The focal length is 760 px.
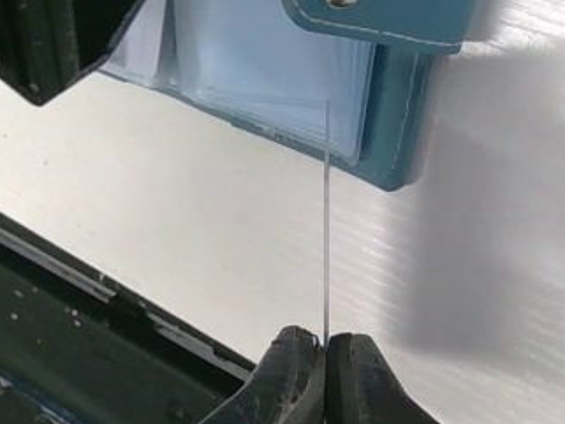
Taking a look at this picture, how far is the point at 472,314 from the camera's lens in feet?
0.664

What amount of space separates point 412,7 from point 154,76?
3.88 inches

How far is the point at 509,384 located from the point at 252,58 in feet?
0.369

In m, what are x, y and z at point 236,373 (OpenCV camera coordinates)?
(-0.016, 0.059, 0.275)

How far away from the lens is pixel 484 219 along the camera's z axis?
192 millimetres

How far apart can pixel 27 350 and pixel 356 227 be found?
199mm

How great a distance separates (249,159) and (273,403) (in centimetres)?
14.2

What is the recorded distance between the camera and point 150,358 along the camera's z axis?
0.975 ft

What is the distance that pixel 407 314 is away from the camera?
21.6 cm

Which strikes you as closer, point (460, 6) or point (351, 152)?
point (460, 6)

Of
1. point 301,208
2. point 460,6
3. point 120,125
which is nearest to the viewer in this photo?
point 460,6

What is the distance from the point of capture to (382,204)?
0.686 feet

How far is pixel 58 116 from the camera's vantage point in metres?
0.282

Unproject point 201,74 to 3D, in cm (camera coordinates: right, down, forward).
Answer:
(-2.2, -3.9, 22.0)

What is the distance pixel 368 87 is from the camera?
187mm

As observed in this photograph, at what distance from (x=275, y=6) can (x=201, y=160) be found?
0.066 metres

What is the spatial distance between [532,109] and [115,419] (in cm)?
22.7

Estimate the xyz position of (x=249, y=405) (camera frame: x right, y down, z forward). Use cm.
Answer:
(-0.4, 2.5, 9.8)

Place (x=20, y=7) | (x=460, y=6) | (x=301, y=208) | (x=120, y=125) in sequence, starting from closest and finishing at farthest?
(x=20, y=7) → (x=460, y=6) → (x=301, y=208) → (x=120, y=125)

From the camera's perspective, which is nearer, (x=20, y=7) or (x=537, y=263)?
(x=20, y=7)

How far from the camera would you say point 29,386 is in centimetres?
35.8

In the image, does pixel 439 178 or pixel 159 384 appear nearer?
pixel 439 178

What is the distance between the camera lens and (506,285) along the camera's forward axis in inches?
7.63
